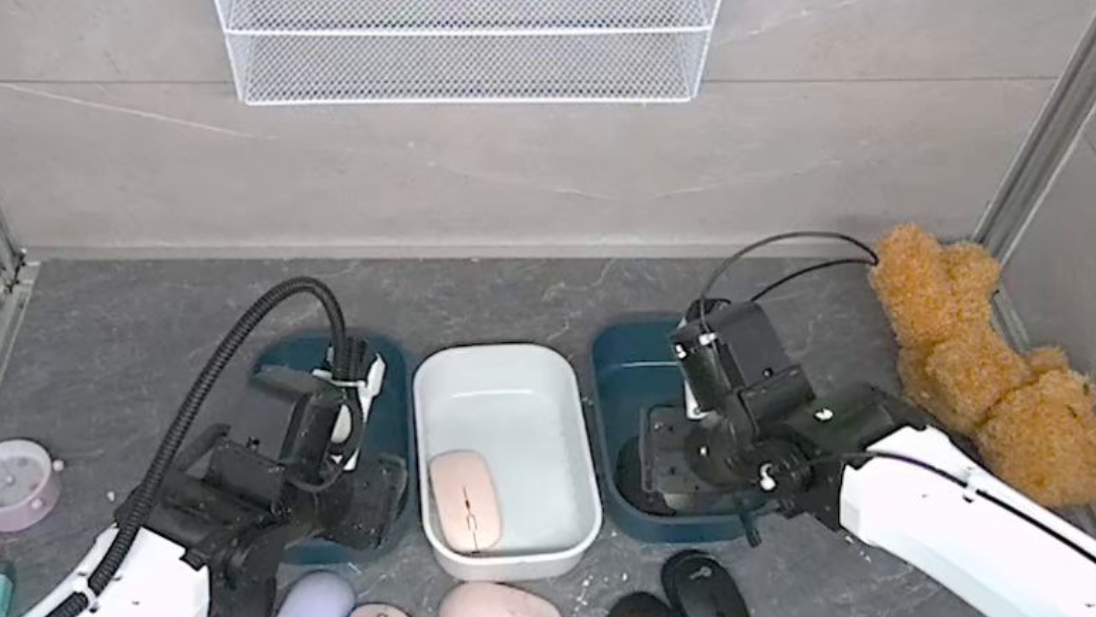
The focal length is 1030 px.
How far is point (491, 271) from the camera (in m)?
1.22
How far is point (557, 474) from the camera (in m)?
1.04
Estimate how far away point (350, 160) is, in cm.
117.5
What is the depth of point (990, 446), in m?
0.98
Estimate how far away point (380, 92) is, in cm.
102.7
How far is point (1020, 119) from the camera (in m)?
1.12
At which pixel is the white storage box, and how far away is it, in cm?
(522, 407), 108.8 cm
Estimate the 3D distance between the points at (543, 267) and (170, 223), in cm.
45.2
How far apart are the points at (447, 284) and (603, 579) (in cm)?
40.4
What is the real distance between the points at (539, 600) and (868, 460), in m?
0.42
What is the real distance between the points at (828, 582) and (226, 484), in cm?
60.9
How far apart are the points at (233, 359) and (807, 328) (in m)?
0.77
